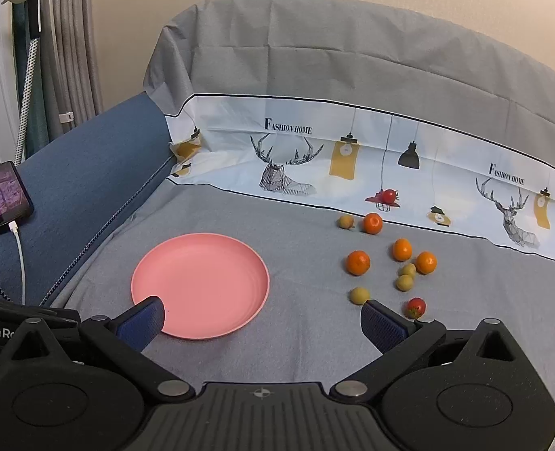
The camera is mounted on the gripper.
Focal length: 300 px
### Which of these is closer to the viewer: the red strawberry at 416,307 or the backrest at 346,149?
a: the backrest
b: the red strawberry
b

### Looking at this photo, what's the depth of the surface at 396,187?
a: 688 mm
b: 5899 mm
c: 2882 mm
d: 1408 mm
a

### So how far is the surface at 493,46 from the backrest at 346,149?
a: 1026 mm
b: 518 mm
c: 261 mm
b

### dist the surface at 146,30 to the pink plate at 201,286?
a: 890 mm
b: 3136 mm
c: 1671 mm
a

